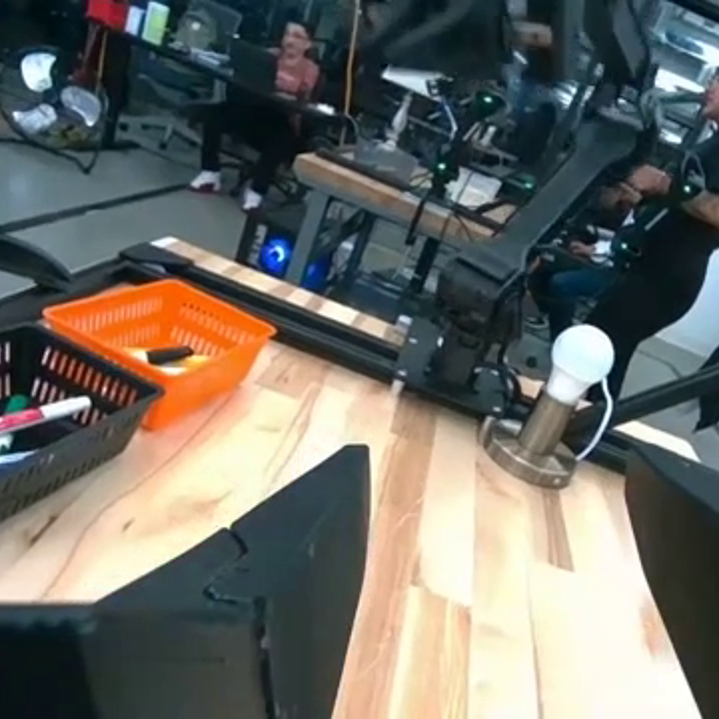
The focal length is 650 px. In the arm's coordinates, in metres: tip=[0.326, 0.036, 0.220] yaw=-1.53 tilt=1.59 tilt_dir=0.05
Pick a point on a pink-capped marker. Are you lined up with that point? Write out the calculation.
Pink-capped marker: pixel (30, 418)
Spot straight below the gripper: below the picture
Gap right in the picture ~ -0.221 m
Gap up in the picture ~ 0.270 m
Picture right, in the arm's axes = (cos(yaw), sin(yaw)) = (cos(-1.53), sin(-1.53)) = (0.041, -0.999)
Picture up, in the arm's axes = (-sin(yaw), cos(yaw)) = (0.999, 0.041)
Move = gap right * picture right + gap up * picture up = -0.221 * (0.041, -0.999) + 0.270 * (0.999, 0.041) = (0.261, 0.232) m
New position = tip + move = (0.326, 0.036) + (0.261, 0.232) = (0.587, 0.268) m
Distance to move = sqrt(0.261**2 + 0.232**2) = 0.349 m
Lined up (within 0.02 m)? 0.349 >= 0.02, so no
